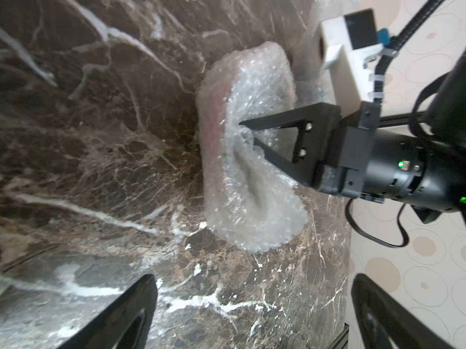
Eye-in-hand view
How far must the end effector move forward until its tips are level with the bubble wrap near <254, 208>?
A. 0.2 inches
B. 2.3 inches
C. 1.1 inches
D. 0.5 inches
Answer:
B
